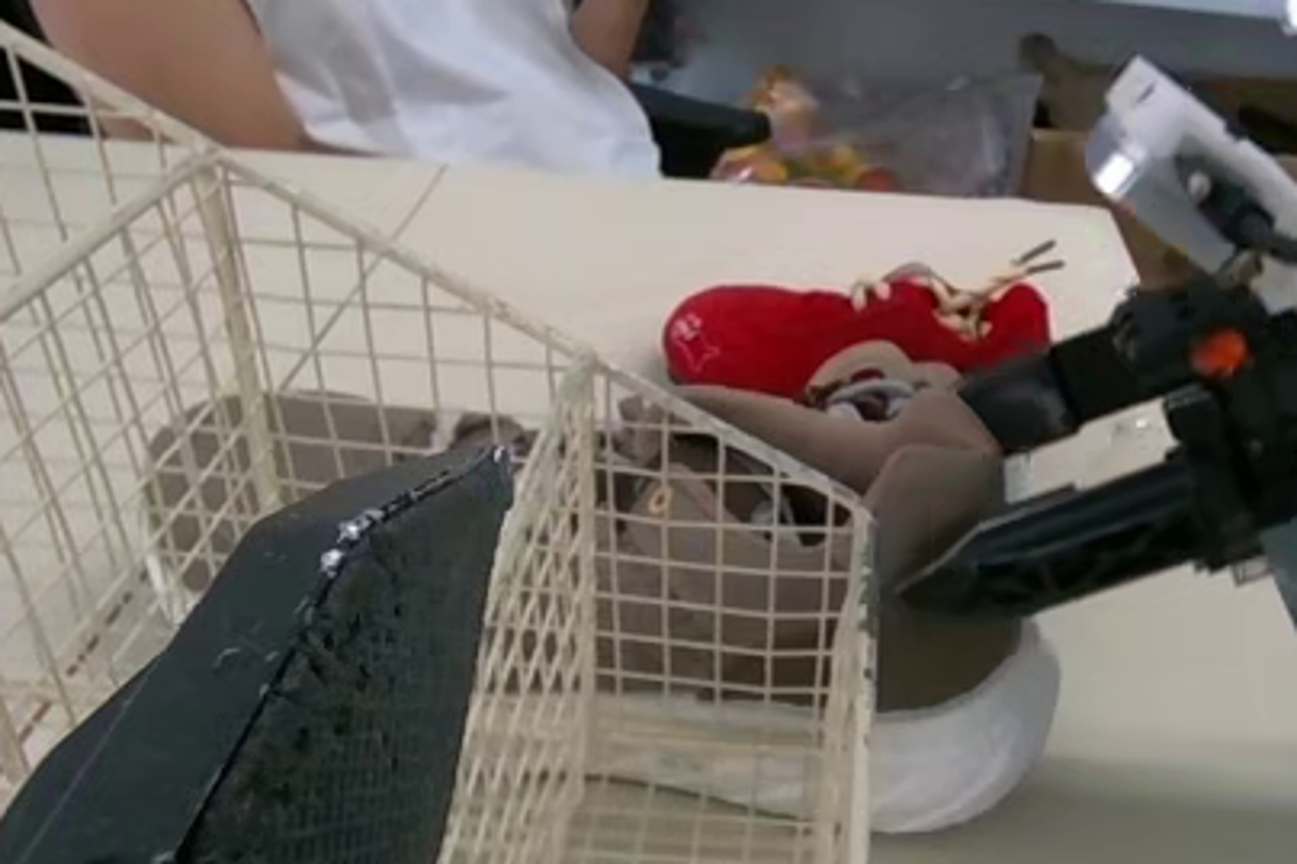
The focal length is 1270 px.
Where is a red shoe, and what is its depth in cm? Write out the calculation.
Location: (775, 342)
Edge pixels: (665, 356), (1044, 307)
Span in the image = √((1044 − 665)² + (356 − 307)²) = 382 px
Physical span ≈ 15.4 cm
Distance from the camera = focal length × physical span ÷ span in the image = 1270 × 15.4 ÷ 382 = 51.2 cm
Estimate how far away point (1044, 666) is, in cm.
36.1
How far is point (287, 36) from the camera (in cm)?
87.5
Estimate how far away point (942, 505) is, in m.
0.311
